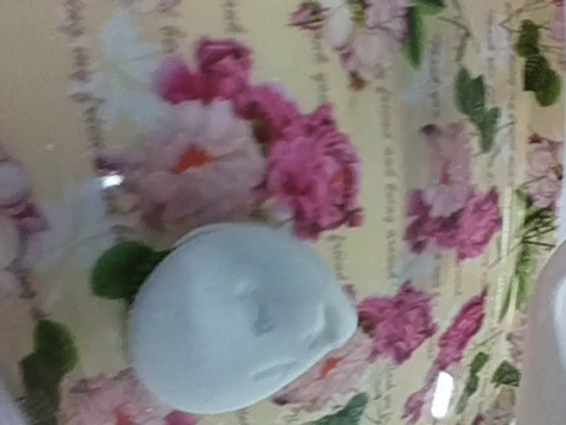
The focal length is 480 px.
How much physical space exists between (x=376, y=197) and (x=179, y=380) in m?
0.07

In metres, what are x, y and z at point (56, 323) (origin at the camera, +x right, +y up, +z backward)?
(-0.050, -0.025, -0.095)

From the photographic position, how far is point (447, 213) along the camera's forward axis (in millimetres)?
158

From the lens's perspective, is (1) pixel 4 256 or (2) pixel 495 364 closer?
(1) pixel 4 256

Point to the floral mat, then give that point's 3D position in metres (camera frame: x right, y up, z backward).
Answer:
(262, 52), at (-0.005, 0.037, -0.105)

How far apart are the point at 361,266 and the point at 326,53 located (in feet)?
0.20

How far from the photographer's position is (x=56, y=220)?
90 mm

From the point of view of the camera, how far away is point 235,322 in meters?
0.11

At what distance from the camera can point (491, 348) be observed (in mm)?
214

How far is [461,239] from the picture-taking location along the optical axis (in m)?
0.17

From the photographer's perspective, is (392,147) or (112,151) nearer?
(112,151)

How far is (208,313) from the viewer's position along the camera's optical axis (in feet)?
0.35

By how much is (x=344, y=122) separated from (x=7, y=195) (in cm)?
8.3

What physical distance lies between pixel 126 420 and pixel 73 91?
0.08 m

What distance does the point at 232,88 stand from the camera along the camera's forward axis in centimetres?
10.3

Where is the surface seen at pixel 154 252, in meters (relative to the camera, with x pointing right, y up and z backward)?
(-0.029, -0.009, -0.103)

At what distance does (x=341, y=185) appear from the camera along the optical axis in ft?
0.42

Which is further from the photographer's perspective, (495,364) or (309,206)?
(495,364)
